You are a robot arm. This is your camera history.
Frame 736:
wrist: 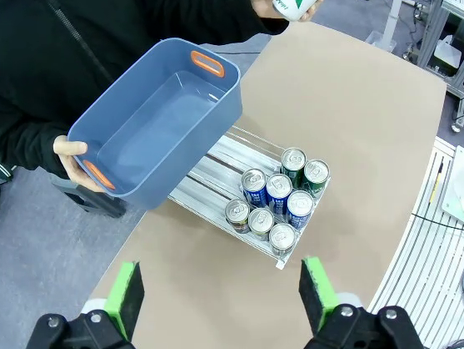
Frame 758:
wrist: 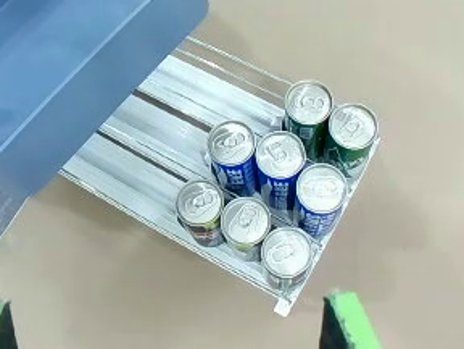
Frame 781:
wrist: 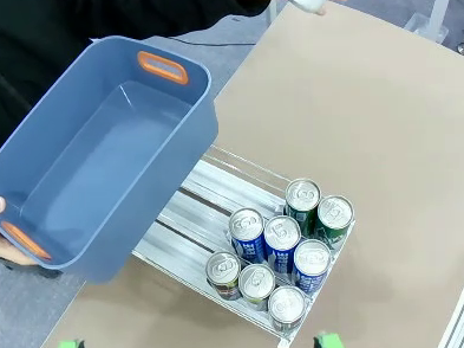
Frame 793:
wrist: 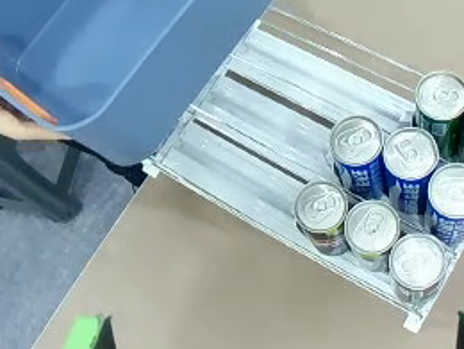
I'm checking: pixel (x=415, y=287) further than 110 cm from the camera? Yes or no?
No
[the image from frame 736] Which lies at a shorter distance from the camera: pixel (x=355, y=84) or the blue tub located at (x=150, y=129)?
blue tub located at (x=150, y=129)
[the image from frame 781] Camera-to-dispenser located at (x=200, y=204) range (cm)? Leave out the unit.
77.1
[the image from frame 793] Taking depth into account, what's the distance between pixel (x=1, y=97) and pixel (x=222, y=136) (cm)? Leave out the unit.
32.0
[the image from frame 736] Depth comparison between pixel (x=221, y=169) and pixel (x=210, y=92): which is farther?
pixel (x=221, y=169)
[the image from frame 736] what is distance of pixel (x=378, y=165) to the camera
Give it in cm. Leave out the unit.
71.5
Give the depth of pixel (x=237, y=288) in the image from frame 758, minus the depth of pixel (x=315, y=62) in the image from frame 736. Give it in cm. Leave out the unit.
-15.8
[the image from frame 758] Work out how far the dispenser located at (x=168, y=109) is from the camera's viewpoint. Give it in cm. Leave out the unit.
77.2
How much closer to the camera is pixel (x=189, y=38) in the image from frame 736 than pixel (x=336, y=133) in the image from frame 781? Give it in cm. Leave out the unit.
18.3
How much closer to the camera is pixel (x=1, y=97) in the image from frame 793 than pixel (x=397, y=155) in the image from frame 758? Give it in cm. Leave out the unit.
21.1
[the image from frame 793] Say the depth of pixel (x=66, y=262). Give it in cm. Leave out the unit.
179.4
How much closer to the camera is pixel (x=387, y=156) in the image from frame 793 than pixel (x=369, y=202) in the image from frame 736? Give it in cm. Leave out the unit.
10.9
